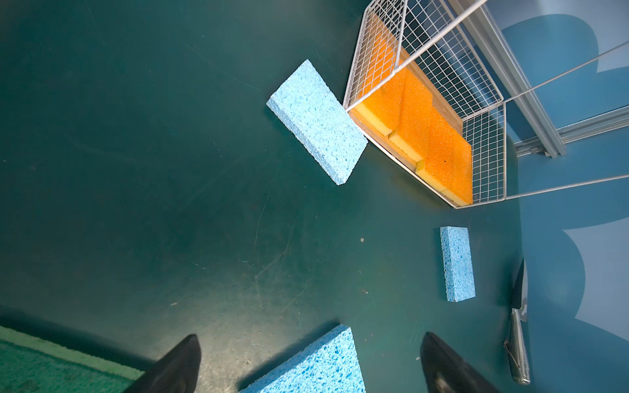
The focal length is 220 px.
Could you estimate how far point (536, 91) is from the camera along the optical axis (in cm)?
52.1

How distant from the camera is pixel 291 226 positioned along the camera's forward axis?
0.228 metres

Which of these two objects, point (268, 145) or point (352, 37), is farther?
point (352, 37)

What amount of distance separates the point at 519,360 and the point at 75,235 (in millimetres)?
700

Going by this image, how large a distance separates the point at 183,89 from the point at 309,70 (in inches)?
5.09

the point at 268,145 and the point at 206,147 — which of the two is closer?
the point at 206,147

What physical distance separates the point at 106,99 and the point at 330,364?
281mm

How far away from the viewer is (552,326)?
1.810 feet

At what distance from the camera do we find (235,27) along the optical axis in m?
0.220

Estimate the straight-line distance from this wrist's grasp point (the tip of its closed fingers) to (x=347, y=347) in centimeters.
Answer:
16.4

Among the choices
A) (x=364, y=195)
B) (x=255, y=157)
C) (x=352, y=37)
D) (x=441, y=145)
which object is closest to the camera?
(x=255, y=157)

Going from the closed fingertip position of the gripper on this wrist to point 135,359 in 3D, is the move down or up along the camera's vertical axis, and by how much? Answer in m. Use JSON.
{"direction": "down", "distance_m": 0.046}

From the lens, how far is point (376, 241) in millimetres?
293

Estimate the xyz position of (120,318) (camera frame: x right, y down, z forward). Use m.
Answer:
(-0.130, 0.070, 0.150)

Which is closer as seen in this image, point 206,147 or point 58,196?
point 58,196

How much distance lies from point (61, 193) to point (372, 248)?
0.288 meters

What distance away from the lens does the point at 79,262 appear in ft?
0.467

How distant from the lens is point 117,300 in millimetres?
150

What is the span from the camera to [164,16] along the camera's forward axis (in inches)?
7.35

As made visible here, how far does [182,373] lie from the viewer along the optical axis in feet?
0.256

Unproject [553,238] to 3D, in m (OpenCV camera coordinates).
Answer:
(0.643, 0.071, 0.585)

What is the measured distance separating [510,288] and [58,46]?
0.799 m

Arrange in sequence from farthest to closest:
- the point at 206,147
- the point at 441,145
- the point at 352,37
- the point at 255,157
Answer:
the point at 441,145, the point at 352,37, the point at 255,157, the point at 206,147

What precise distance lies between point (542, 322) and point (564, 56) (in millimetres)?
582

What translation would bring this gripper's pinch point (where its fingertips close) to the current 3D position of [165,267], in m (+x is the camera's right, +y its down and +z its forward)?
(-0.110, -0.010, 0.071)

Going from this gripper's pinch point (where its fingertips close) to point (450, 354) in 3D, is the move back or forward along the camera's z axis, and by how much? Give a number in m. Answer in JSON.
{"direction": "back", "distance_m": 0.018}

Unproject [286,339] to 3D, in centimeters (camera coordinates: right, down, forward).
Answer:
(-2.4, 11.7, 21.3)
